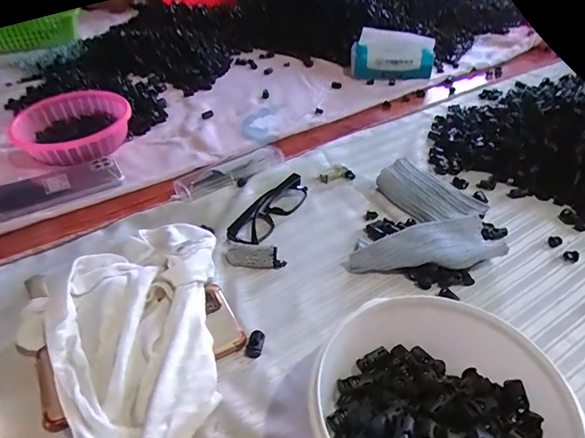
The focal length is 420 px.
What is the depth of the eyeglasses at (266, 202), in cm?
51.4
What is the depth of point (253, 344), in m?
0.37
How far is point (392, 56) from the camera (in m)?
0.81
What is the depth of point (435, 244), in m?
0.42
